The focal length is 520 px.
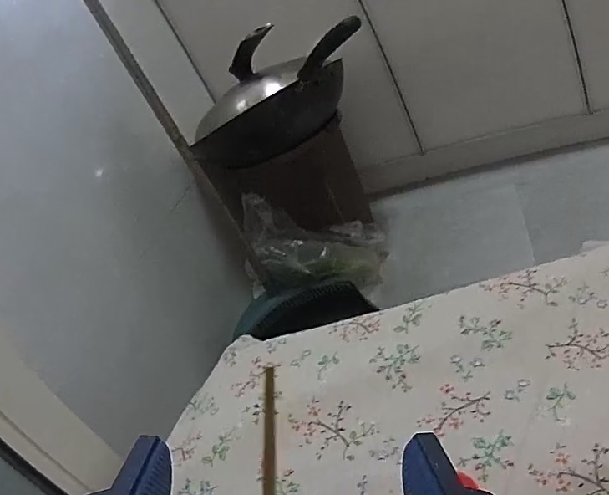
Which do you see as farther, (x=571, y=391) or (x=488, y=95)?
(x=488, y=95)

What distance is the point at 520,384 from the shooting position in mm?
365

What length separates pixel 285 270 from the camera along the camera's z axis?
0.89 meters

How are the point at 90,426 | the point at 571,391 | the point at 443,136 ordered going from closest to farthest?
the point at 571,391 → the point at 90,426 → the point at 443,136

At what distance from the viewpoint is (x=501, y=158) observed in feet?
3.66

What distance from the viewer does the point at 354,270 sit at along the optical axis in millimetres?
930

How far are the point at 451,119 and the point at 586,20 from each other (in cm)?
38.3

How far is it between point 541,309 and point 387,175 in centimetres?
82.1

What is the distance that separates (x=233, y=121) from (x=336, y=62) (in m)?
0.21

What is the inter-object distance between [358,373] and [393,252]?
632 mm

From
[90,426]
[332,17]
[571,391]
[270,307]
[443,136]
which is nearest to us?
[571,391]

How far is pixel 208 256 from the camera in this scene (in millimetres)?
978

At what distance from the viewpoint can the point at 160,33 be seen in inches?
39.84

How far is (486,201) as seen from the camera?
1.05 meters

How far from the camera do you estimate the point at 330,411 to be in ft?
1.39

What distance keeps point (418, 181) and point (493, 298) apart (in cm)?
78.2

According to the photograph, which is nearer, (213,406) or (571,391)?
(571,391)

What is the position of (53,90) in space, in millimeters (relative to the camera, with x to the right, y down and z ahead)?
(-377, -249, 696)

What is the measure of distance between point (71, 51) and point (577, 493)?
0.88 meters

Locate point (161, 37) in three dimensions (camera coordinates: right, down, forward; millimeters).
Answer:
(-297, -456, 1008)

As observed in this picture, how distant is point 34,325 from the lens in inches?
22.74

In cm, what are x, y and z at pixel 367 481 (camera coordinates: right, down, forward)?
(4.8, 17.2, 35.3)

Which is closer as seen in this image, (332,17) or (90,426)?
(90,426)
